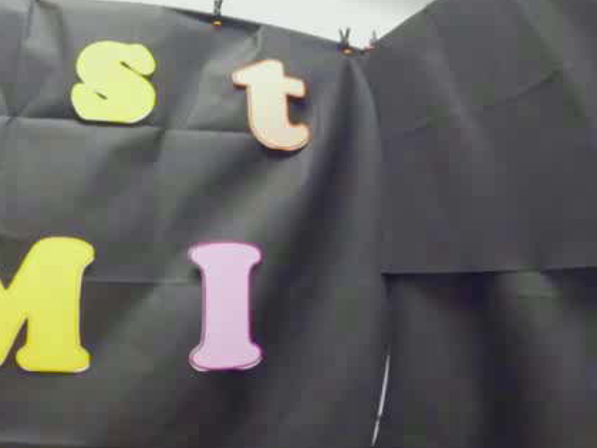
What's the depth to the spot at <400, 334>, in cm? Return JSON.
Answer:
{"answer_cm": 110.1}
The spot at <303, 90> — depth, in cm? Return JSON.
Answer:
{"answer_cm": 118.8}
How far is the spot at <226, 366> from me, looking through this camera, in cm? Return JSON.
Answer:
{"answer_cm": 93.6}
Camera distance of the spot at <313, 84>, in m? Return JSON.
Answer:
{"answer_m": 1.211}
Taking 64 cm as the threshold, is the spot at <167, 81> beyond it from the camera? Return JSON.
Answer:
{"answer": true}
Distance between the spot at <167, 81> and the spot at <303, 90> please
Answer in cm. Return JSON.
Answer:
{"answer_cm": 36.6}
